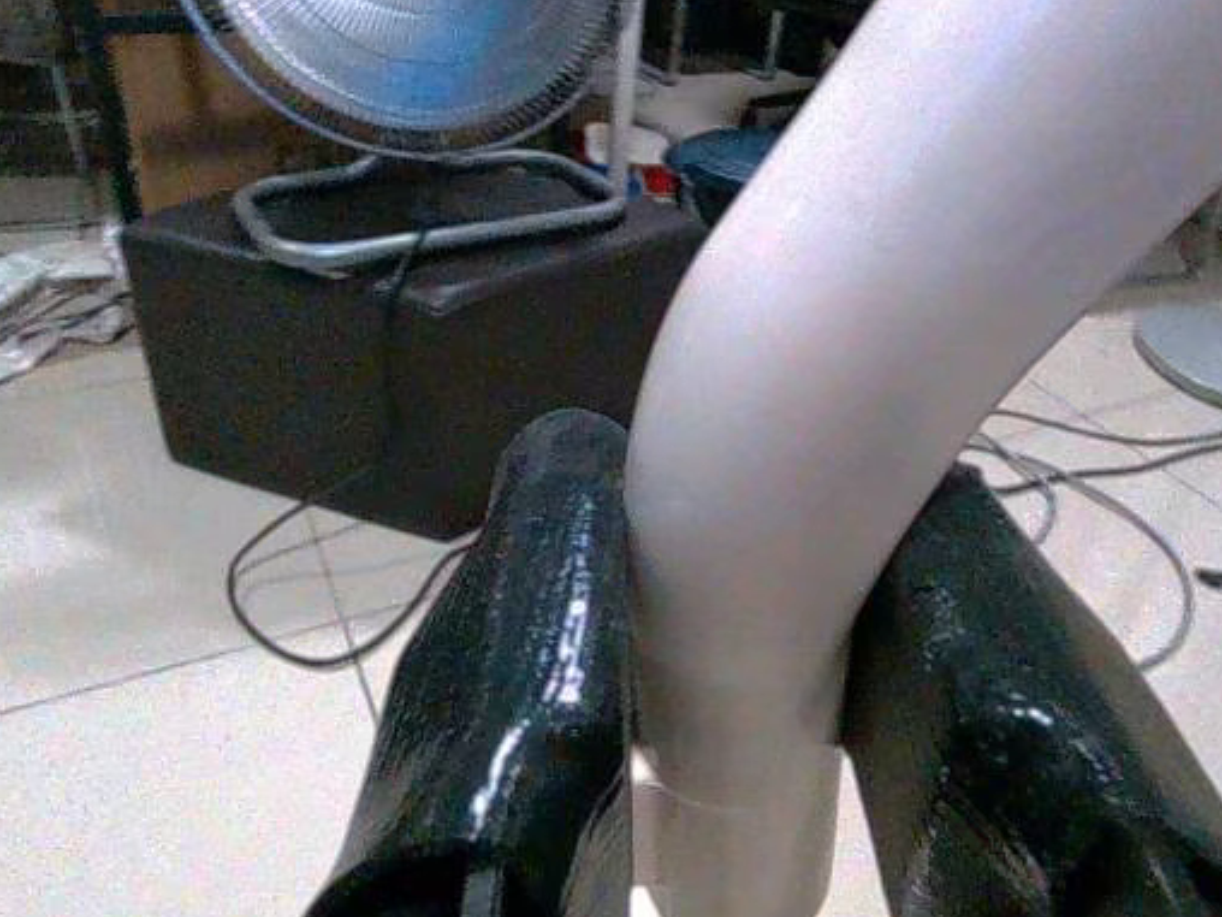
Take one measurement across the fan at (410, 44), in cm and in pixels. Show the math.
Real size ≈ 35.5 cm
Edges: (210, 44), (612, 44)
Apparent size = 612 - 210 = 402 px
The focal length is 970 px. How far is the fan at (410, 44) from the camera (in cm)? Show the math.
Distance = focal length * real size / apparent size = 970 * 35.5 / 402 = 85.7 cm
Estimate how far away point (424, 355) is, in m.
0.880
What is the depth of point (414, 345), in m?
0.877
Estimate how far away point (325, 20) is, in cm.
83.0
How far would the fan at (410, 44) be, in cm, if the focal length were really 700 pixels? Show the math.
Distance = focal length * real size / apparent size = 700 * 35.5 / 402 = 61.8 cm
